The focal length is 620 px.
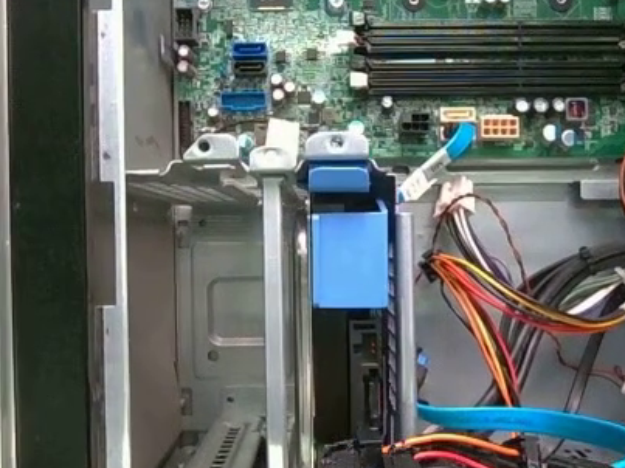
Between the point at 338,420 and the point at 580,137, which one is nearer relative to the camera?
the point at 338,420

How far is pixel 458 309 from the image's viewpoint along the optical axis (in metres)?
0.262

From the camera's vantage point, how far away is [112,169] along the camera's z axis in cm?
16.2

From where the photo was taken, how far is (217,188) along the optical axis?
22.7 cm

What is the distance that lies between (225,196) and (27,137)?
0.344 ft

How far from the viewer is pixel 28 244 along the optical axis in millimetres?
155

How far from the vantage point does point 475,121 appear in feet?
1.009

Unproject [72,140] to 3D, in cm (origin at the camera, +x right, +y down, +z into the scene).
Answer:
(-6.0, -2.4, 15.6)

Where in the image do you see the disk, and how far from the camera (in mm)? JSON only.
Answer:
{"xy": [348, 258], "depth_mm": 170}

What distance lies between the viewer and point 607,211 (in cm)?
32.0

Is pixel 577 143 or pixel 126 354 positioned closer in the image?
pixel 126 354

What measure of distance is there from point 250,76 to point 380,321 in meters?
0.179

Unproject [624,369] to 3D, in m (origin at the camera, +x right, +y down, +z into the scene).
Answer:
(0.166, 0.072, 0.319)

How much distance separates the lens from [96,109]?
16.1cm

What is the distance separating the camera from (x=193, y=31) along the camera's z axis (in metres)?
0.307

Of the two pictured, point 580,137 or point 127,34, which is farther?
point 580,137

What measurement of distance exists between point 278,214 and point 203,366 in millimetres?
176

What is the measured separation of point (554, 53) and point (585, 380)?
16.7cm
